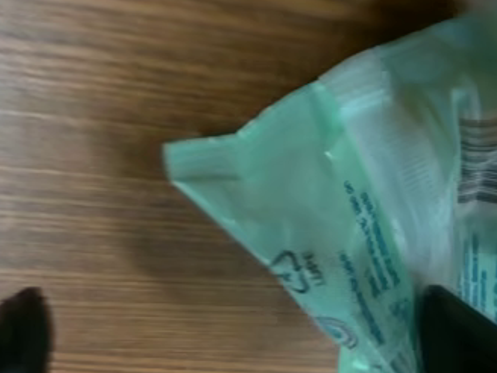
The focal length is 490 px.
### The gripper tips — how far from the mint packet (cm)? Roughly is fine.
4 cm

